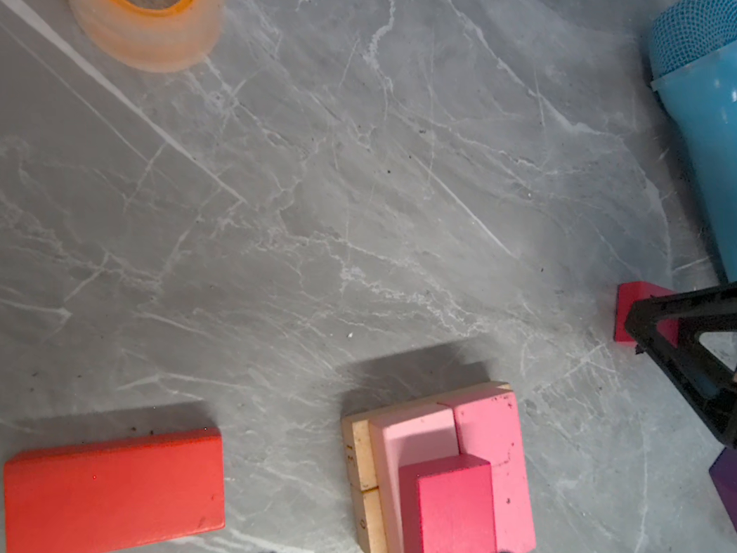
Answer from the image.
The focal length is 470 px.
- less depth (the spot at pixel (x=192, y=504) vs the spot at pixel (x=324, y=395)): the spot at pixel (x=192, y=504)
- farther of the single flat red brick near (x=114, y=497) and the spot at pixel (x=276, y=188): the spot at pixel (x=276, y=188)
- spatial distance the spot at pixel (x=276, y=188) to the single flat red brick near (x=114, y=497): 11.5 cm
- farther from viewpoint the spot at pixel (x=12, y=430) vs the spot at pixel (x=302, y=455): the spot at pixel (x=302, y=455)
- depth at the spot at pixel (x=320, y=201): 19.7 cm
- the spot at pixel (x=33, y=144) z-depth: 16.3 cm
